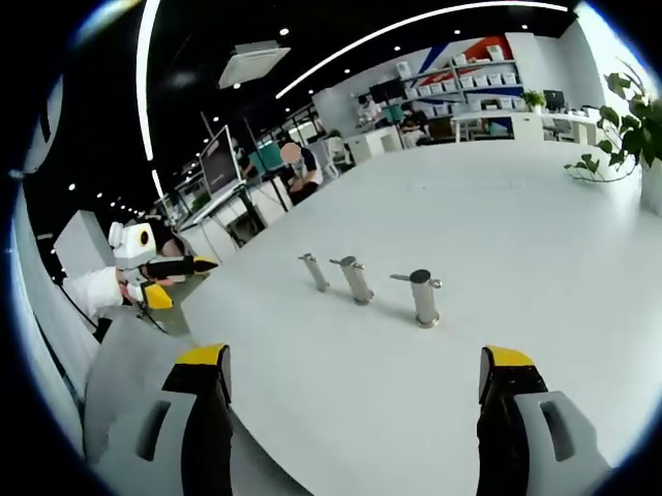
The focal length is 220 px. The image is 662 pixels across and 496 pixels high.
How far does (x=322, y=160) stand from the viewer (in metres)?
3.028

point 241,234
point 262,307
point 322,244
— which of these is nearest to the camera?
point 262,307

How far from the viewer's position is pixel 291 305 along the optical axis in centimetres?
32.3

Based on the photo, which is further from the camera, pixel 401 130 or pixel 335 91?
pixel 335 91

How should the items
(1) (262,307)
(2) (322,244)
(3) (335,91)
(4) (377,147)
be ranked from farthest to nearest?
(3) (335,91) > (4) (377,147) > (2) (322,244) > (1) (262,307)

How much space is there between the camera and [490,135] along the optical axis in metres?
3.521

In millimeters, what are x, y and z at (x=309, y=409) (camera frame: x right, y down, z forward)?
(-35, 153, 171)

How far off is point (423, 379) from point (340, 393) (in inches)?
3.11

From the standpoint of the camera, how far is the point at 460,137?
3.606 m

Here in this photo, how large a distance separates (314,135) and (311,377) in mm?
6144

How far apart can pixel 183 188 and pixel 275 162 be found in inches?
148.25

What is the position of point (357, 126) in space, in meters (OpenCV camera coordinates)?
(0.325, -3.435, 5.267)

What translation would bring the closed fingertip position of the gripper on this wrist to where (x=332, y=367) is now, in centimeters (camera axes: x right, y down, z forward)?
(-1.8, 6.0, 8.3)

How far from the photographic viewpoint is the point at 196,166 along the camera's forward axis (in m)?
4.125

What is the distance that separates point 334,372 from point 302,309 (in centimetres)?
12.3

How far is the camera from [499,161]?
508mm

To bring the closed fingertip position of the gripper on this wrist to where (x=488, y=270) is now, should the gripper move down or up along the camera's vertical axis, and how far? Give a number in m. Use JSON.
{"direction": "up", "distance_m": 0.039}

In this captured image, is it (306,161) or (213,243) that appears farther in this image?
(306,161)

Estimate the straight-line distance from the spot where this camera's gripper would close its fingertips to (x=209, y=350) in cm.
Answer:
8.3

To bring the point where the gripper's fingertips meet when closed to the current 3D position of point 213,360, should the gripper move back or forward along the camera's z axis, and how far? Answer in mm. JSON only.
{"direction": "back", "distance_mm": 50}

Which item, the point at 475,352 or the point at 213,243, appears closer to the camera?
the point at 475,352

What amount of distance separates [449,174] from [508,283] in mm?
445

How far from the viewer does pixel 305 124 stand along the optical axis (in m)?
5.161

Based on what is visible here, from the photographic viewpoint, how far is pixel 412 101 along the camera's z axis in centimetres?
441.8

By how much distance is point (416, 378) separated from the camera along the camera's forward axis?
0.166 metres

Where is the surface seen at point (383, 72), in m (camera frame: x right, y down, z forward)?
(0.988, -4.708, 4.236)

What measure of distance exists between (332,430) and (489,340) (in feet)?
0.547
